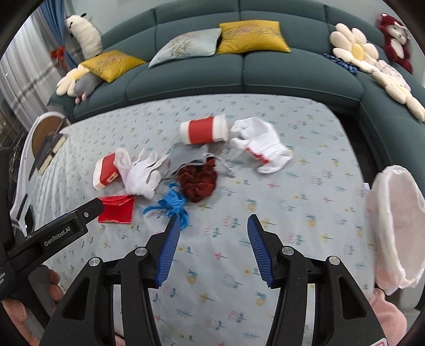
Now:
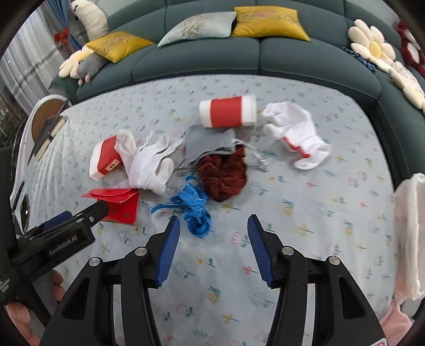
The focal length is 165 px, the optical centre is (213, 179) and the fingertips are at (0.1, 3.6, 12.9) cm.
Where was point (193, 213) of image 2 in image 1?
[173, 210]
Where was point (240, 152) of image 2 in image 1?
[210, 163]
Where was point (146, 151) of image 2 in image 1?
[139, 165]
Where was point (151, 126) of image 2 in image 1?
[143, 144]
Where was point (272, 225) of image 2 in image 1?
[238, 219]
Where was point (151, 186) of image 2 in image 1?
[142, 192]
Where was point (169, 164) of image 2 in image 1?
[157, 175]
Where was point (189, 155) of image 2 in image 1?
[172, 167]
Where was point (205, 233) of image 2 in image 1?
[184, 227]
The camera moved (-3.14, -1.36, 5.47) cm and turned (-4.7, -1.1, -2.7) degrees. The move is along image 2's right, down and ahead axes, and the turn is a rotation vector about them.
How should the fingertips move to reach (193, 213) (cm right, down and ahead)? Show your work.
Same point in image 1: (173, 210)
Lens distortion: small
With the camera's turn undone = (173, 210) rotated by (4.7, 1.1, 2.7) degrees = (176, 194)
Disparity in y = 194 - 213 = -19 px
Pixels from centre = 194 - 179 = 15 px
Depth = (focal length · move down - pixels from centre · move ahead) / disparity = (165 · (-1.36) - 15 · 5.47) / (-19) = (-224.4 - 82.05) / (-19) = -306.45 / (-19) = 16.1 cm
Right of the camera = (x - centre x) · depth / focal length = (193 - 213) · 16.1 / 165 = -2.0 cm
Down from the camera = (y - centre y) · depth / focal length = (213 - 179) · 16.1 / 165 = 3.3 cm
Offset = (right, down, depth) - fingertips = (-2.0, 3.3, 16.1) - (0.1, 3.6, 12.9) = (-2.1, -0.3, 3.2) cm
Between the fingers? no
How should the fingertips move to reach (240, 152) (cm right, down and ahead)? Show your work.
Same point in image 1: (210, 163)
Lens distortion: small
With the camera's turn undone = (210, 163) rotated by (4.7, 1.1, 2.7) degrees = (214, 149)
Disparity in x = 214 - 240 = -26 px
Pixels from centre = 214 - 213 = 1 px
Depth = (focal length · move right - pixels from centre · move ahead) / disparity = (165 · (-3.14) - 1 · 5.47) / (-26) = (-518.1 - 5.47) / (-26) = -523.57 / (-26) = 20.1 cm
Right of the camera = (x - centre x) · depth / focal length = (240 - 213) · 20.1 / 165 = 3.3 cm
Down from the camera = (y - centre y) · depth / focal length = (152 - 179) · 20.1 / 165 = -3.3 cm
Offset = (right, down, depth) - fingertips = (3.3, -3.3, 20.1) - (0.1, 3.6, 12.9) = (3.2, -6.9, 7.2) cm
Between the fingers? no
